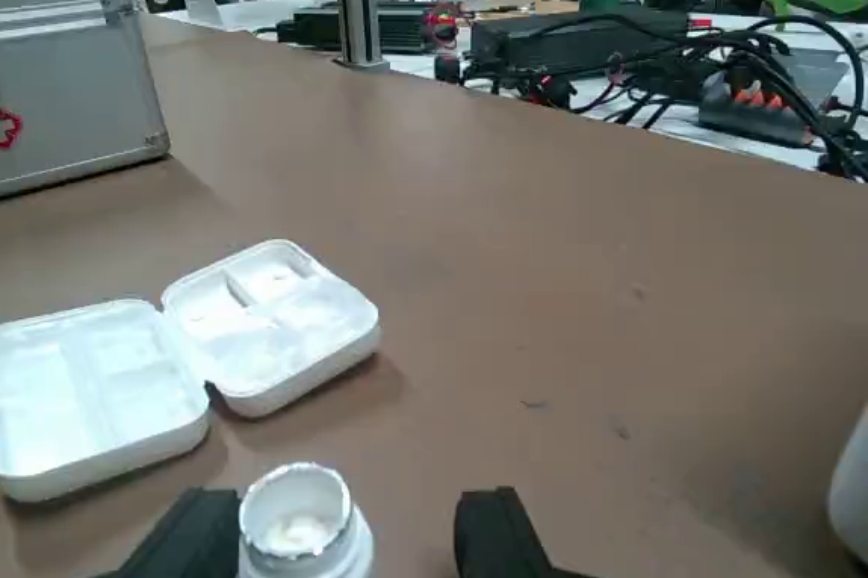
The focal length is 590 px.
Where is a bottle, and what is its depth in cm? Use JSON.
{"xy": [295, 560], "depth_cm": 12.8}
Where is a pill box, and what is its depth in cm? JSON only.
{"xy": [158, 353], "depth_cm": 25.6}
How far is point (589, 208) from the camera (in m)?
0.385
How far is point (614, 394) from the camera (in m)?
0.238
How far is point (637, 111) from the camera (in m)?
0.538
